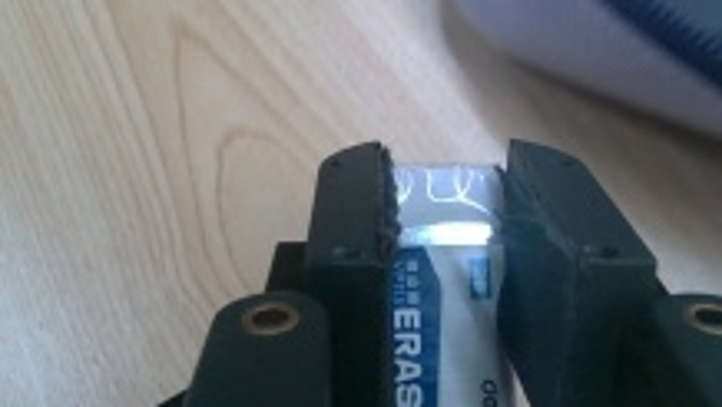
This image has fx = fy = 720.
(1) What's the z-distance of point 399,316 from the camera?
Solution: 0.088 m
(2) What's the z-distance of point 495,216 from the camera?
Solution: 0.094 m
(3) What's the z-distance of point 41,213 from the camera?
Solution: 0.148 m
